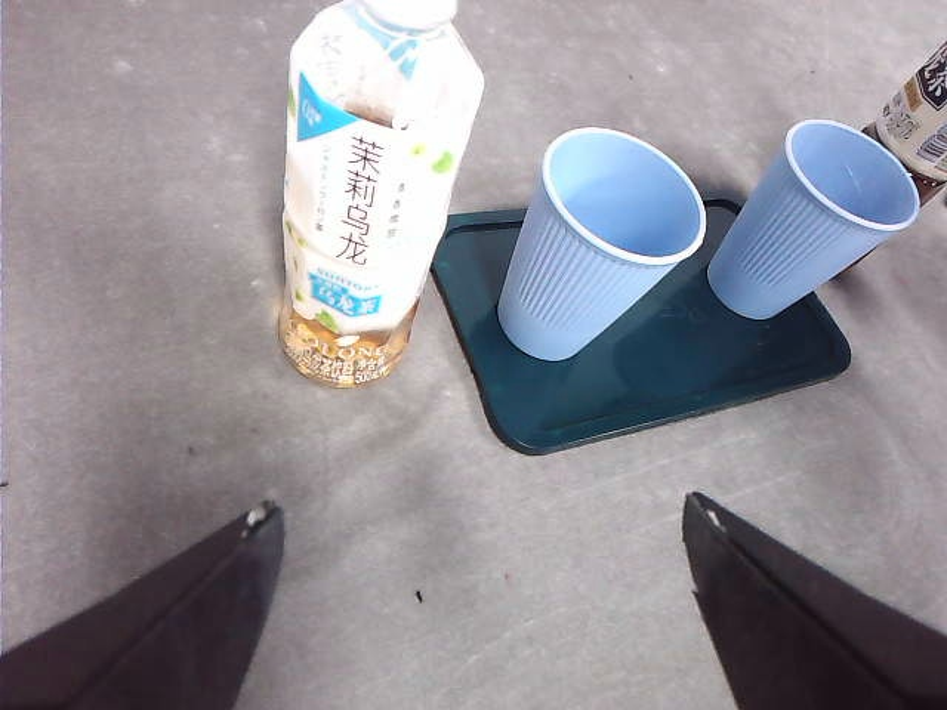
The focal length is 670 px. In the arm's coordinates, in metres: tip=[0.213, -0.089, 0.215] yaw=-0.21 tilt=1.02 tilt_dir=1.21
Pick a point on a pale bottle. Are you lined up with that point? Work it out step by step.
Pale bottle: at (369, 191)
Where the gripper would land if lowered vertically: (373, 708)
Gap right in the picture ≈ -0.031 m
Gap up in the picture ≈ 0.136 m
Picture right, in the arm's axes = (cos(yaw), sin(yaw)) = (cos(-0.21), sin(-0.21)) = (0.978, -0.208)
Picture up, in the arm's axes = (-sin(yaw), cos(yaw)) = (0.208, 0.978)
Move = gap right × picture right + gap up × picture up = -0.031 × (0.978, -0.208) + 0.136 × (0.208, 0.978) = (-0.002, 0.139) m
New position = tip + move = (0.213, -0.089) + (-0.002, 0.139) = (0.211, 0.050) m
Length of the move = √((-0.002)² + 0.139²) = 0.139 m
Lined up (within 0.02 m)? 0.139 ≥ 0.02, so no
